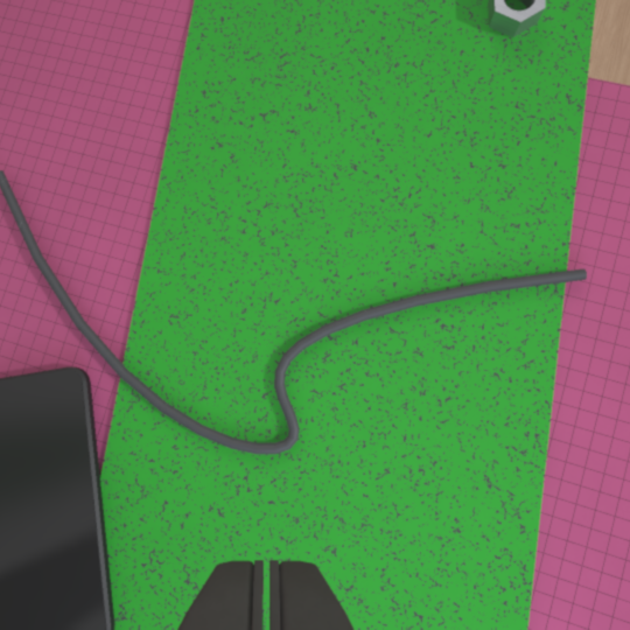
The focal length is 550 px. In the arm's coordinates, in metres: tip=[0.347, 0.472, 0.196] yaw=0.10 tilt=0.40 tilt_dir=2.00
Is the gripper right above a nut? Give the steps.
Nut: pixel (513, 19)
Where the gripper would land: (315, 452)
Error right in the picture ≈ 0.107 m
Error up in the picture ≈ 0.228 m
Picture right, in the arm's axes = (cos(yaw), sin(yaw)) = (cos(0.10), sin(0.10)) = (0.995, 0.100)
Picture up, in the arm's axes = (-sin(yaw), cos(yaw)) = (-0.100, 0.995)
Move = error right × picture right + error up × picture up = 0.107 × (0.995, 0.100) + 0.228 × (-0.100, 0.995) = (0.084, 0.238) m
New position = tip + move = (0.347, 0.472) + (0.084, 0.238) = (0.431, 0.710) m
Length of the move = √(0.084² + 0.238²) = 0.252 m
Lined up (within 0.02 m)? 0.252 ≥ 0.02, so no
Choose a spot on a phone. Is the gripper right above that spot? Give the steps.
Phone: pixel (39, 503)
Where the gripper would land: (315, 452)
Error right in the picture ≈ -0.148 m
Error up in the picture ≈ -0.028 m
Picture right, in the arm's axes = (cos(yaw), sin(yaw)) = (cos(0.10), sin(0.10)) = (0.995, 0.100)
Picture up, in the arm's axes = (-sin(yaw), cos(yaw)) = (-0.100, 0.995)
Move = error right × picture right + error up × picture up = -0.148 × (0.995, 0.100) + (-0.028) × (-0.100, 0.995) = (-0.144, -0.043) m
New position = tip + move = (0.347, 0.472) + (-0.144, -0.043) = (0.203, 0.429) m
Length of the move = √((-0.144)² + (-0.043)²) = 0.150 m
Lined up (within 0.02 m)? 0.150 ≥ 0.02, so no
